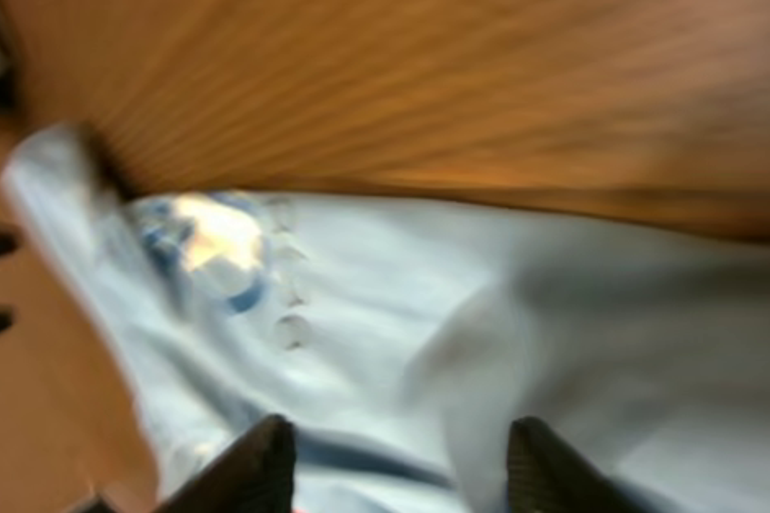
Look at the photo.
Should the jaws be shifted right to match up with the grey garment at [718, 360]?
A: Yes B: No
A: Yes
how far do I still have to push forward to be even with the grey garment at [718, 360]
A: 27mm B: 15mm
A: 27mm
